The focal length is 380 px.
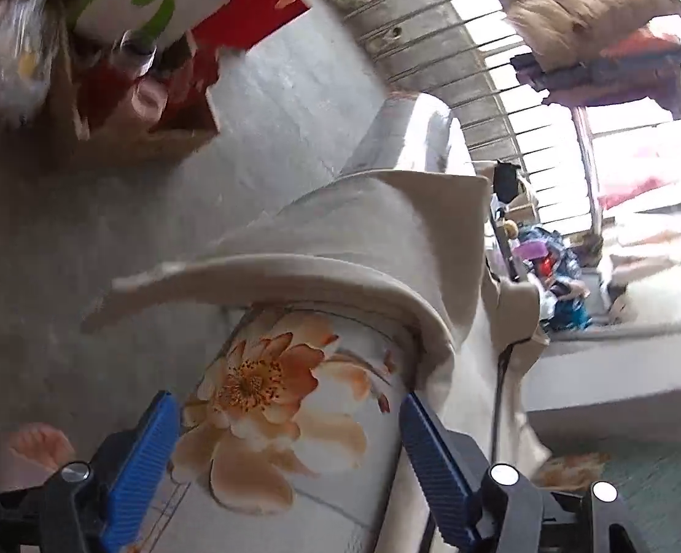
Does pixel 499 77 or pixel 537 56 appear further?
pixel 499 77

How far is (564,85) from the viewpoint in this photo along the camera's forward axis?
1.179 meters

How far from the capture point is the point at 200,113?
2.038 feet

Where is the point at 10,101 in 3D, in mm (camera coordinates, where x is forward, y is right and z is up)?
(335, -448, 266)

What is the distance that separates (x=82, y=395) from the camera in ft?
1.419

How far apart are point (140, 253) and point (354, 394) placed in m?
0.535

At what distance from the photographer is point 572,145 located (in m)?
1.950

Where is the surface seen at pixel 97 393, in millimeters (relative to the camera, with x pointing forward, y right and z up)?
(453, -355, -171)

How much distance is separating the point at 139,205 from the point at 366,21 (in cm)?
177.7

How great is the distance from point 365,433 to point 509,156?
7.948 ft

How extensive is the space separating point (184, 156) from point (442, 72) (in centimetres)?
175.8

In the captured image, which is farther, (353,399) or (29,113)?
(29,113)

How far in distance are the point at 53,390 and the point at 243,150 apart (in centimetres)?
65.4

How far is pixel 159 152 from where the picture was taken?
1.949 ft

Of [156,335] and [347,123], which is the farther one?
[347,123]

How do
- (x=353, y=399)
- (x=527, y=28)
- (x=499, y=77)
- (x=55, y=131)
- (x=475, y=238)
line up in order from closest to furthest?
(x=353, y=399), (x=475, y=238), (x=55, y=131), (x=527, y=28), (x=499, y=77)

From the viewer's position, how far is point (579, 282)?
174.7cm

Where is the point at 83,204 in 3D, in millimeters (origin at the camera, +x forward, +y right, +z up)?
(482, -392, 122)

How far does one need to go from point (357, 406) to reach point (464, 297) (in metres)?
0.143

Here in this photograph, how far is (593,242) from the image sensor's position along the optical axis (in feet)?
7.838

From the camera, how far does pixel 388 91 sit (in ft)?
6.274

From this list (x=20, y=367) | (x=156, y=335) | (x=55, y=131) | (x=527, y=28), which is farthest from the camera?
(x=527, y=28)

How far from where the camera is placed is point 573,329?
1782 mm
